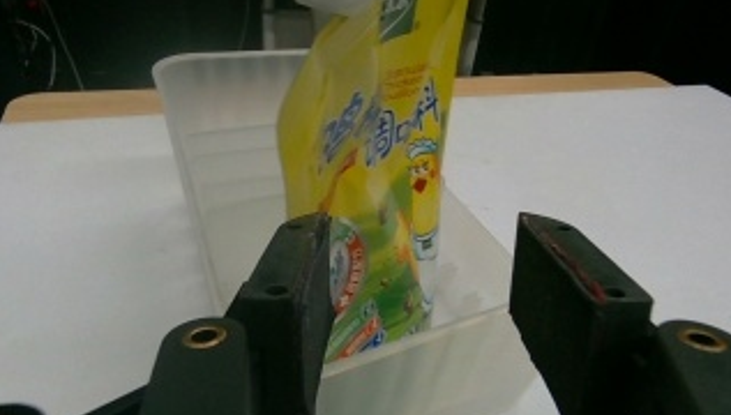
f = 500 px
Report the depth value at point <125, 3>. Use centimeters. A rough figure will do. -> Roughly 160 centimeters
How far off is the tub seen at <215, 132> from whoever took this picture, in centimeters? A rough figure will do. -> Roughly 29 centimeters
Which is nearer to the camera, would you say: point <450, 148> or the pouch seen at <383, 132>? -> The pouch seen at <383, 132>
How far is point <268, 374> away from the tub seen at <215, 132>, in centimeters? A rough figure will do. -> Roughly 24 centimeters
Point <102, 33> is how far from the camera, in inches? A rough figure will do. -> Roughly 66 inches
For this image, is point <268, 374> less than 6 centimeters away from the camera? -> No
